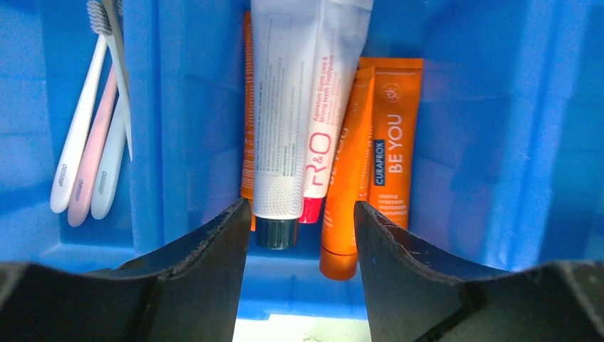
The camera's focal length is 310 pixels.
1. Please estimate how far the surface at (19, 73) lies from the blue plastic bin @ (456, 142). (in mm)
287 mm
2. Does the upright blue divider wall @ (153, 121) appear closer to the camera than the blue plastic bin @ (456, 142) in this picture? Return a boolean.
True
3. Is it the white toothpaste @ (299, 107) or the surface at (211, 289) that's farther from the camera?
The white toothpaste @ (299, 107)
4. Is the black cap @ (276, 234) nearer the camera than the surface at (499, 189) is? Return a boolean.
False
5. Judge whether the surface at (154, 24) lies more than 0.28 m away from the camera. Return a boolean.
False
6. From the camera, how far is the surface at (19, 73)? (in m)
0.210 m
